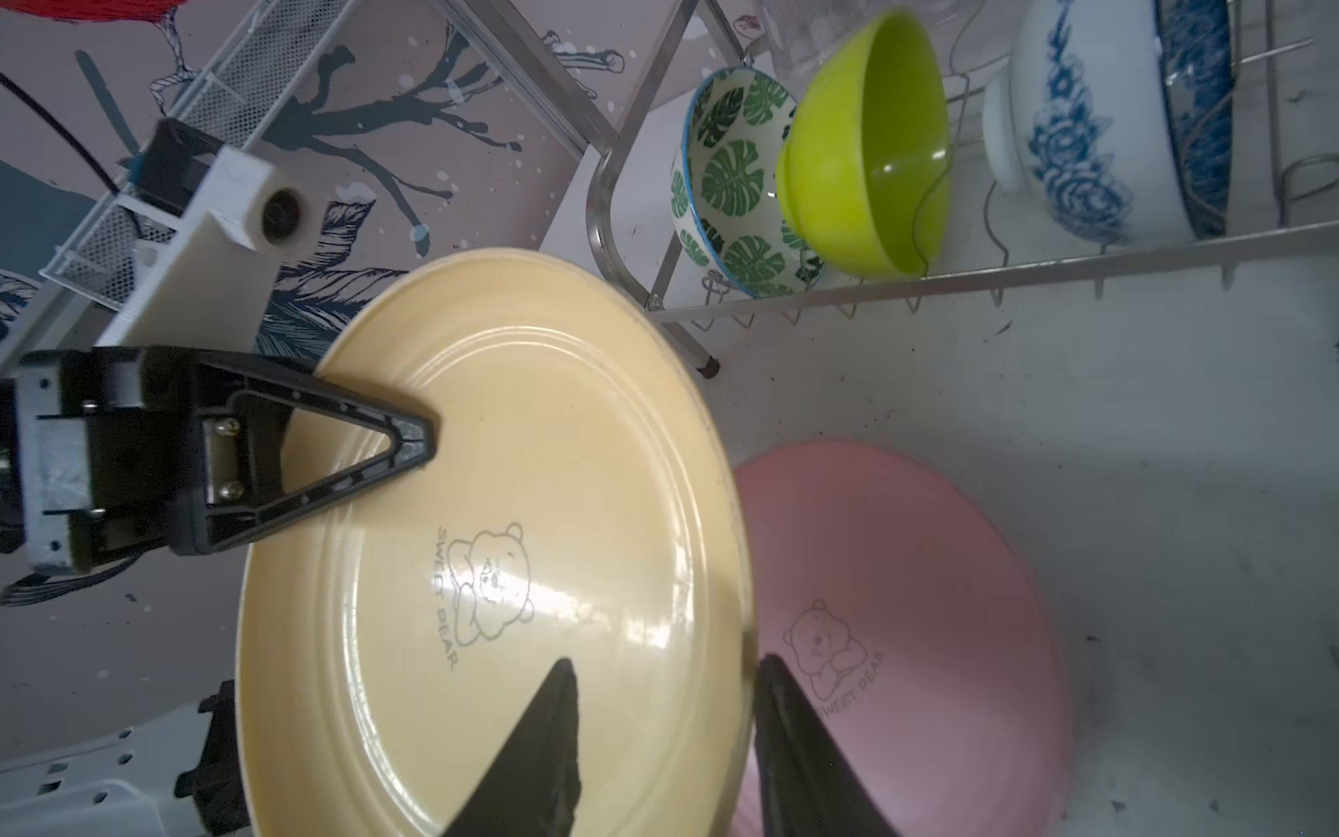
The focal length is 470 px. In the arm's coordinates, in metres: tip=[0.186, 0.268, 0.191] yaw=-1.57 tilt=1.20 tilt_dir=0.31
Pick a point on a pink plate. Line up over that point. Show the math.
Pink plate: pixel (904, 623)
Spot straight below the gripper: (712, 690)
Offset right in the image ~ 0.012 m
Offset up in the image ~ 0.039 m
Image right, in the arm's axes = (cos(yaw), sin(yaw)) = (cos(-1.57), sin(-1.57)) = (0.001, -1.000)
Image up, in the arm's axes = (-sin(yaw), cos(yaw)) = (1.000, 0.001)
Move = offset right * image right + offset up * image up = 0.012 * (0.001, -1.000) + 0.039 * (1.000, 0.001) = (0.039, -0.012) m
New position = tip + move = (0.186, 0.268) + (0.039, -0.012) = (0.225, 0.256) m
Length of the move = sqrt(0.039**2 + (-0.012)**2) = 0.041 m
Lined up before moving (within 0.02 m)? 0.041 >= 0.02, so no
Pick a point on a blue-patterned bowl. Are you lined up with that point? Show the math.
Blue-patterned bowl: pixel (1192, 74)
Spot straight below the gripper: (712, 690)
Offset right in the image ~ 0.146 m
Offset up in the image ~ 0.126 m
Image right, in the arm's axes = (cos(yaw), sin(yaw)) = (cos(-1.57), sin(-1.57)) = (0.001, -1.000)
Image up, in the arm's axes = (-sin(yaw), cos(yaw)) = (1.000, 0.001)
Move = offset right * image right + offset up * image up = 0.146 * (0.001, -1.000) + 0.126 * (1.000, 0.001) = (0.126, -0.146) m
New position = tip + move = (0.186, 0.268) + (0.126, -0.146) = (0.312, 0.122) m
Length of the move = sqrt(0.126**2 + (-0.146)**2) = 0.193 m
Lined up (within 0.02 m)? 0.193 >= 0.02, so no
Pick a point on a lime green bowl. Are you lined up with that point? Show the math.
Lime green bowl: pixel (862, 164)
Spot straight below the gripper: (712, 690)
Offset right in the image ~ 0.069 m
Offset up in the image ~ 0.169 m
Image right, in the arm's axes = (cos(yaw), sin(yaw)) = (cos(-1.57), sin(-1.57)) = (0.001, -1.000)
Image up, in the arm's axes = (-sin(yaw), cos(yaw)) = (1.000, 0.001)
Move = offset right * image right + offset up * image up = 0.069 * (0.001, -1.000) + 0.169 * (1.000, 0.001) = (0.169, -0.069) m
New position = tip + move = (0.186, 0.268) + (0.169, -0.069) = (0.355, 0.199) m
Length of the move = sqrt(0.169**2 + (-0.069)**2) = 0.183 m
Lined up (within 0.02 m)? 0.183 >= 0.02, so no
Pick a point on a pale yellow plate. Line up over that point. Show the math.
Pale yellow plate: pixel (560, 542)
Spot straight below the gripper: (712, 690)
Offset right in the image ~ -0.050 m
Offset up in the image ~ 0.043 m
Image right, in the arm's axes = (cos(yaw), sin(yaw)) = (cos(-1.57), sin(-1.57)) = (0.001, -1.000)
Image up, in the arm's axes = (-sin(yaw), cos(yaw)) = (1.000, 0.001)
Move = offset right * image right + offset up * image up = -0.050 * (0.001, -1.000) + 0.043 * (1.000, 0.001) = (0.043, 0.050) m
New position = tip + move = (0.186, 0.268) + (0.043, 0.050) = (0.229, 0.318) m
Length of the move = sqrt(0.043**2 + 0.050**2) = 0.066 m
Lined up before moving (within 0.02 m)? 0.066 >= 0.02, so no
